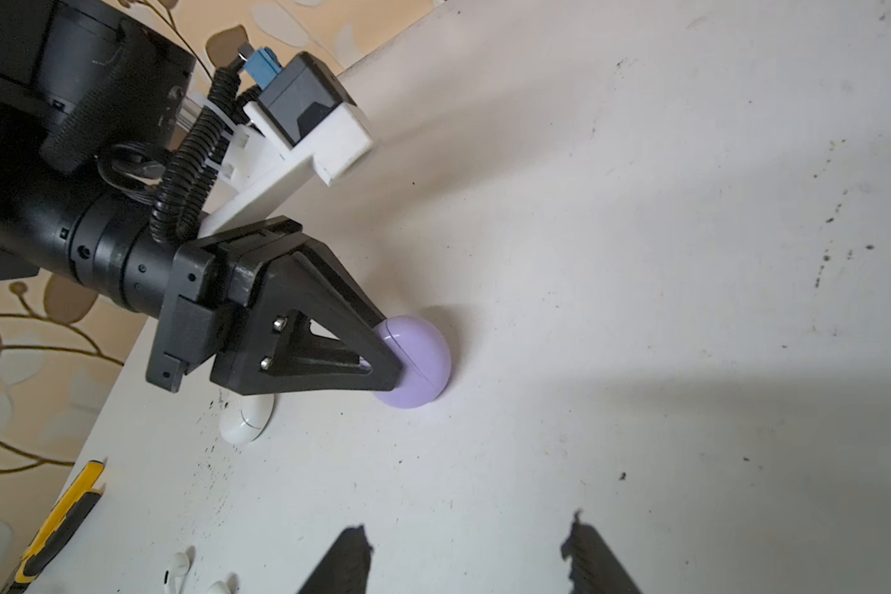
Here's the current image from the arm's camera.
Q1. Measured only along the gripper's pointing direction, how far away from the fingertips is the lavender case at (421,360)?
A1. 5.1 in

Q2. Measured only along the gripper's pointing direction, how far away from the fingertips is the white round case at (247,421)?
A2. 7.4 in

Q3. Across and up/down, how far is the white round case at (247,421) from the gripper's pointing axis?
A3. Left 6.3 in, down 5.1 in

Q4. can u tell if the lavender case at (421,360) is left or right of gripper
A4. Left

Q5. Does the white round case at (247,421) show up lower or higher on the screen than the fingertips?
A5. Higher

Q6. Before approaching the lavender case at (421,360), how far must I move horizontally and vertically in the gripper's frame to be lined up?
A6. Left 0.8 in, down 1.5 in

